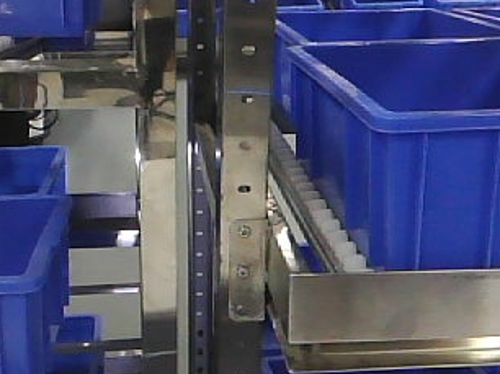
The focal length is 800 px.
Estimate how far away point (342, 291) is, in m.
0.73
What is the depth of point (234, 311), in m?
0.89
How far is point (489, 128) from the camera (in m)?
0.70
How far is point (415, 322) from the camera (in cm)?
74.4
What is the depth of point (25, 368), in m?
0.86
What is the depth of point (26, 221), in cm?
114.7
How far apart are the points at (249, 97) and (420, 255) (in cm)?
22.3
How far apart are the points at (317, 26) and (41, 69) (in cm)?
95.1
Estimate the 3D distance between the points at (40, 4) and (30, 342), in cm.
49.1
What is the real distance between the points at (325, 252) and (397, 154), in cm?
19.6
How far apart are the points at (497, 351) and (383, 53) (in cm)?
49.2
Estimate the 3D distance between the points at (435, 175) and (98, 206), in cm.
98.2
